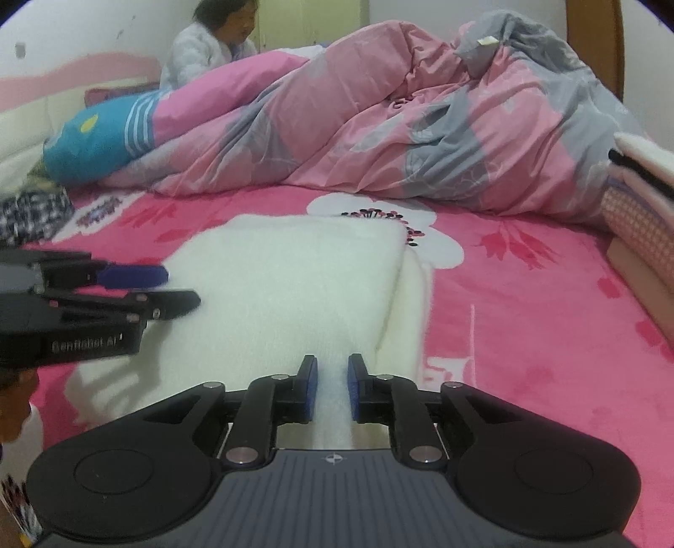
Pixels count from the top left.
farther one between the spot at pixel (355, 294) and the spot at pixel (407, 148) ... The spot at pixel (407, 148).
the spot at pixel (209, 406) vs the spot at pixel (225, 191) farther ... The spot at pixel (225, 191).
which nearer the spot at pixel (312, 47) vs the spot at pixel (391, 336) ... The spot at pixel (391, 336).
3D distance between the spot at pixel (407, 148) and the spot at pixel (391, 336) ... 36.2 cm.
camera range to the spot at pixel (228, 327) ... 16.2 cm.
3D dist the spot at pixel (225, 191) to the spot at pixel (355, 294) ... 45.8 cm.
